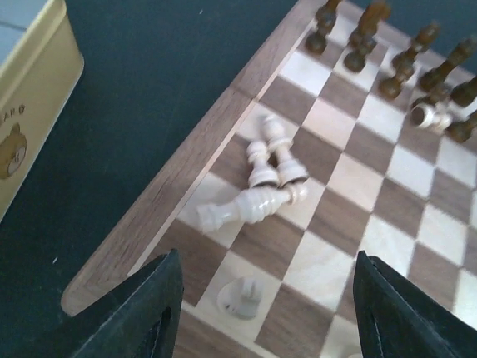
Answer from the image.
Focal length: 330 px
[INFO] distance from fingertips to the chessboard at (402, 193): 13 centimetres
[INFO] gripper tip distance to the pale pawn at (291, 170): 8 centimetres
[INFO] lateral correction for the yellow tin at (42, 60): left
[INFO] the yellow tin at (42, 60) vertical displacement from end effector boresight, wrist camera: 5 centimetres up
[INFO] the yellow tin at (42, 60) forward distance from tips along the gripper's axis: 10 centimetres
